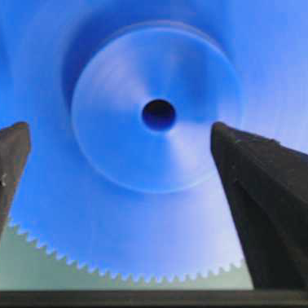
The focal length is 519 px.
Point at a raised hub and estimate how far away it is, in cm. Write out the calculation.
Location: (157, 108)
Edge pixels: (119, 184), (191, 28)
Size in pixels = sqrt((191 - 119)**2 + (184 - 28)**2) = 172 px
Physical size ~ 6.3 cm
Distance from the camera = focal length * physical size / size in pixels = 519 * 6.3 / 172 = 19.0 cm
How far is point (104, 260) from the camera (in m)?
0.216
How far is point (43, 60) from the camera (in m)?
0.186
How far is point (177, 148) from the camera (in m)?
0.189
